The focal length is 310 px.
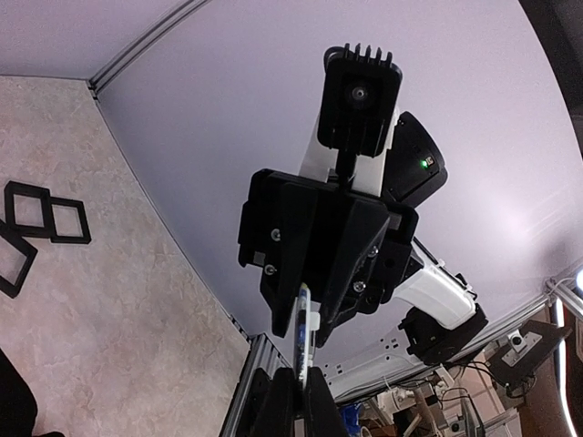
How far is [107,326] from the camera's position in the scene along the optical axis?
0.375 m

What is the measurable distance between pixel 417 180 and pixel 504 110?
1.706 ft

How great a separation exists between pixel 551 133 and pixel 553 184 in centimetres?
12.0

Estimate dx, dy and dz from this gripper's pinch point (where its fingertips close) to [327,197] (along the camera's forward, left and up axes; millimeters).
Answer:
(71, -18, 62)

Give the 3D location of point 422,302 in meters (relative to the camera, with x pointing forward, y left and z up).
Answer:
(0.357, -0.160, -0.106)

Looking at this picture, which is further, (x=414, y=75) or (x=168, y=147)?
(x=168, y=147)

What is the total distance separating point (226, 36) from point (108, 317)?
56.1cm

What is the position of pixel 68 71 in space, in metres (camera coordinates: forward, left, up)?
(0.498, 0.455, 0.295)

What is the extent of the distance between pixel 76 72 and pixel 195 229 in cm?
44.6

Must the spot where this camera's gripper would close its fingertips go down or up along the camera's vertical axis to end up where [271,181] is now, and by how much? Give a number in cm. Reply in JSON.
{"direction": "up", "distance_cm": 7.1}

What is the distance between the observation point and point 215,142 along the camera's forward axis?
0.640 m

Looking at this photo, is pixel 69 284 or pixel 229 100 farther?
pixel 229 100

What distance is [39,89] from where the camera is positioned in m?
0.416

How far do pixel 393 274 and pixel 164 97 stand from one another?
0.623m

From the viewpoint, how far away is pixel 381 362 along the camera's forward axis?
46.0cm

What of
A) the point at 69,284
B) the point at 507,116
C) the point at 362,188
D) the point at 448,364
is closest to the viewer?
the point at 362,188

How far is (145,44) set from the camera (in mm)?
578

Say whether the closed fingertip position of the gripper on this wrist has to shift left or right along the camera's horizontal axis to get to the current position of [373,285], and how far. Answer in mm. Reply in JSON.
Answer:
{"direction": "right", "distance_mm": 50}

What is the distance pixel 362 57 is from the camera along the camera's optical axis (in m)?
0.132

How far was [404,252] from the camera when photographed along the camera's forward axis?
7.45 inches

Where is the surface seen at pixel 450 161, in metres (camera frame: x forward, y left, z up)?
(0.597, -0.329, 0.111)

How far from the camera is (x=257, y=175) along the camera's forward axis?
18.3 cm

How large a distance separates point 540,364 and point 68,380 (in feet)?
2.911

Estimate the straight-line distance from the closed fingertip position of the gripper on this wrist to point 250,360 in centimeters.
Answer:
62.1

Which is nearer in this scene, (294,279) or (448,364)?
(294,279)

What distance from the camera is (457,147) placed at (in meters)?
0.587

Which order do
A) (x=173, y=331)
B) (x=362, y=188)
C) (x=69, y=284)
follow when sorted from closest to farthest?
(x=362, y=188), (x=69, y=284), (x=173, y=331)
